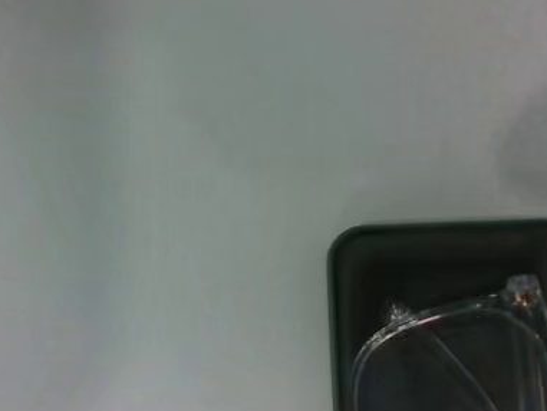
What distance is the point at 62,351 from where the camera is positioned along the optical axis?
0.802 ft

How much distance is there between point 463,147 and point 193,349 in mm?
95

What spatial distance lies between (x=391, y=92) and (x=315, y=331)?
0.07 metres

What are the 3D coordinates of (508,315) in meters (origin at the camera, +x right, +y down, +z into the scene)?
(0.060, 0.028, 0.229)

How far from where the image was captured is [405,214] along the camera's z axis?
0.816ft

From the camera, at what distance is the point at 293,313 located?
24.6cm

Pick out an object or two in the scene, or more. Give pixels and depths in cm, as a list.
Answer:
- case (429, 250): 23.4 cm

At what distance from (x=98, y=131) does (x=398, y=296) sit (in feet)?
0.32

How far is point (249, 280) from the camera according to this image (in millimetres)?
247

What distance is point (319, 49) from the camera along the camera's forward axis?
0.834 ft

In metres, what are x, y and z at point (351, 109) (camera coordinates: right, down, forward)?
(0.022, -0.027, 0.252)

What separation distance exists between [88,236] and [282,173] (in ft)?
0.19

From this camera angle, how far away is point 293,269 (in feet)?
0.81

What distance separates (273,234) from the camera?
0.815 ft

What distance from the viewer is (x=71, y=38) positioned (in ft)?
0.84
